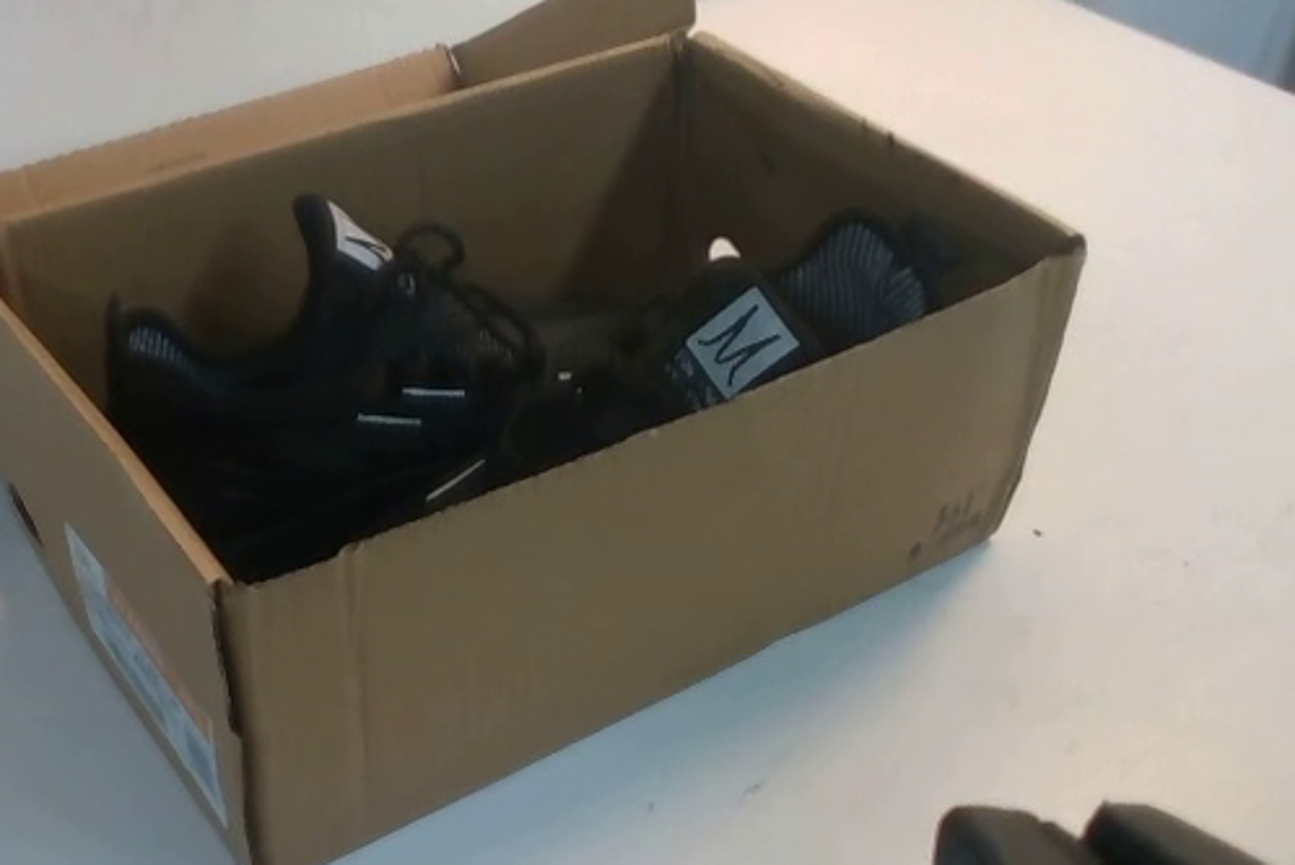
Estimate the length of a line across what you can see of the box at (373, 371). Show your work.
Real span ≈ 33.4 cm
Edge pixels: (31, 539), (873, 128)
Span in the image = sqrt((873 - 31)^2 + (539 - 128)^2) = 937 px
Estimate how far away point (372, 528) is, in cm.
56.4
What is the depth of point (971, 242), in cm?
54.5
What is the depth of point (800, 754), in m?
0.52
